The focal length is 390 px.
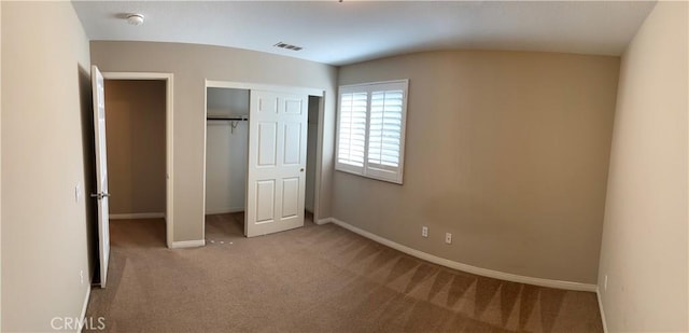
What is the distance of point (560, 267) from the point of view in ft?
12.0

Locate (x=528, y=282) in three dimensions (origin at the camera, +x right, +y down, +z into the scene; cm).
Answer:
(177, 112, 372)

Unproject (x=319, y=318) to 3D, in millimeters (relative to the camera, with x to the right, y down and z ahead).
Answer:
(-194, 1162, 2957)

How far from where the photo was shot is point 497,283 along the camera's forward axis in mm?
3699

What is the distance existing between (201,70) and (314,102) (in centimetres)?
190

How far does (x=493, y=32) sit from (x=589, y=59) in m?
1.02

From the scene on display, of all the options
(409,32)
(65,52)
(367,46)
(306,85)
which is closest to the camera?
(65,52)

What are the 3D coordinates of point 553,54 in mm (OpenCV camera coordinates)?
(1905, -1019, 3516)

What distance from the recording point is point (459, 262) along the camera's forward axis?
4.03m

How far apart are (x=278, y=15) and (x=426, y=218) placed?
2579 millimetres

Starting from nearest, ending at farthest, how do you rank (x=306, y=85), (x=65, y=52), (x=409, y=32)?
(x=65, y=52)
(x=409, y=32)
(x=306, y=85)

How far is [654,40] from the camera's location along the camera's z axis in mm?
2277

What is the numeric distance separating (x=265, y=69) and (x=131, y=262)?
2.56 m

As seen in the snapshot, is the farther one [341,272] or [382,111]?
[382,111]

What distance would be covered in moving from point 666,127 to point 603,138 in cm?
166

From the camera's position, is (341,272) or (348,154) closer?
(341,272)

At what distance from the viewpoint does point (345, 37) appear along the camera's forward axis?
3.57 metres

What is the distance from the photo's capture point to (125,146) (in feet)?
17.8

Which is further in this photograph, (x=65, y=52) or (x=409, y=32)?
(x=409, y=32)

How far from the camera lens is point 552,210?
11.9 ft

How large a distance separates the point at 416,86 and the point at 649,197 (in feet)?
8.37

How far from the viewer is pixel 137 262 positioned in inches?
154

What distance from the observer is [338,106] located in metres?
5.37
